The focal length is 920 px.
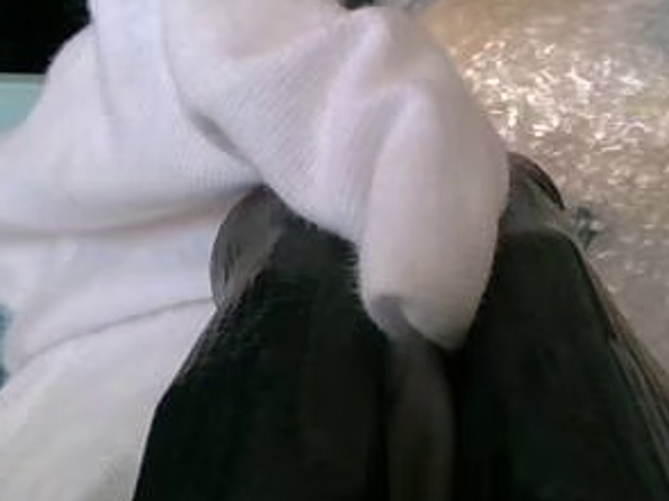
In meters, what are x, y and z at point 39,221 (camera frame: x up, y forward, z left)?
(0.004, 0.122, 0.039)

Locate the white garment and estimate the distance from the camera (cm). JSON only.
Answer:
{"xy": [252, 96], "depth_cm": 7.5}

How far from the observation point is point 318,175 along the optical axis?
0.070 metres

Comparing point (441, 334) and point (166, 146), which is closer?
point (441, 334)

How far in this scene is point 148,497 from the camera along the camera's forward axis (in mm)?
61

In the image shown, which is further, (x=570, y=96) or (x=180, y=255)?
(x=570, y=96)

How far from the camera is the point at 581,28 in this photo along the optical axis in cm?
30.7

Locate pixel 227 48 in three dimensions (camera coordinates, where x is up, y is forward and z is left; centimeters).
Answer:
(1.8, 8.0, 1.0)

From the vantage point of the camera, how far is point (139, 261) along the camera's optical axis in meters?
0.114

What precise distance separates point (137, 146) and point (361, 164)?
0.041 metres

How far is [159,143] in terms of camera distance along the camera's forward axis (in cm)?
9.8

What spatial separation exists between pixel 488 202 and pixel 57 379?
0.248 feet

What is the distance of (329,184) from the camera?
0.070 m

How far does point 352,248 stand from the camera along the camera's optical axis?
6.8 cm

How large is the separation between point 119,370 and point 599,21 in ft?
0.800

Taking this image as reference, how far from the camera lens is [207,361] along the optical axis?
2.41 inches

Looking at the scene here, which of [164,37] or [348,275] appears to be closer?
[348,275]

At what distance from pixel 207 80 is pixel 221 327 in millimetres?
27
